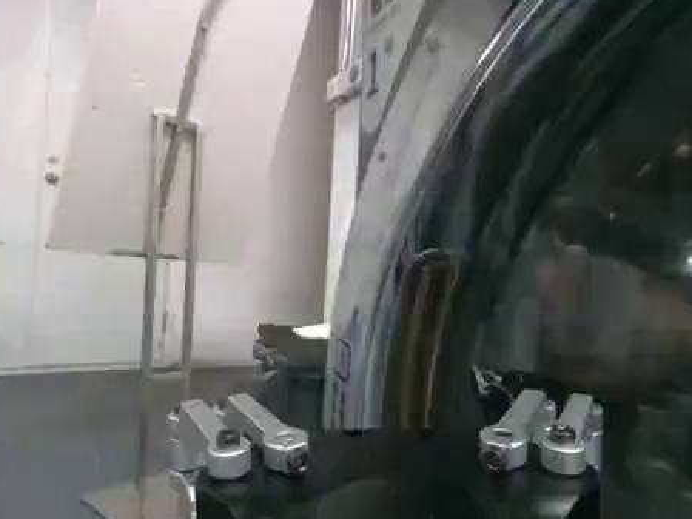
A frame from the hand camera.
the spot at <288, 5> depth (from camera) = 5.1 feet
the spot at <107, 167> distance from the spot at <227, 33> = 1.7 feet
the spot at <276, 50> or the spot at <122, 190> farther away = the spot at <276, 50>
depth to the spot at <227, 33> = 4.8 feet
distance camera to the spot at <111, 88> = 4.2 feet
distant one of the spot at <213, 211>, the spot at <107, 167> = the spot at <213, 211>
the spot at <288, 5> to the spot at <122, 190> straight line = 2.5 feet
